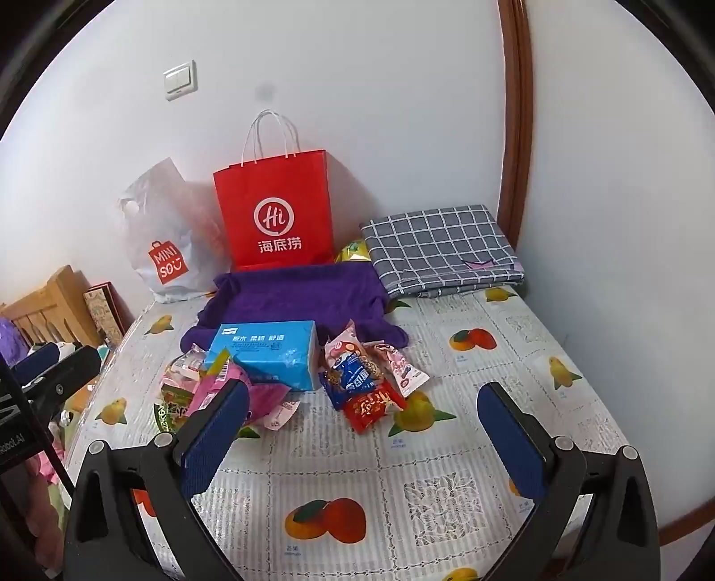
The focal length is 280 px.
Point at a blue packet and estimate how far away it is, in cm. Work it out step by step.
Location: (348, 378)
Edge pixels: (335, 361), (354, 395)
Span in pixels = √((354 - 335)² + (395 - 361)²) = 39 px
True span ≈ 5.0 cm
Depth = focal length × true span / span in pixels = 280 × 5.0 / 39 = 35.9 cm
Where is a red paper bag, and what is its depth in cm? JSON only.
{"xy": [274, 202], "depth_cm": 50.1}
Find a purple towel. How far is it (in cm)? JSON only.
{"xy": [329, 295], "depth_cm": 54.0}
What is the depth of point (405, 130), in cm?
53.3
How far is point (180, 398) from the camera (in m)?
0.29
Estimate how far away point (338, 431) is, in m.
0.30
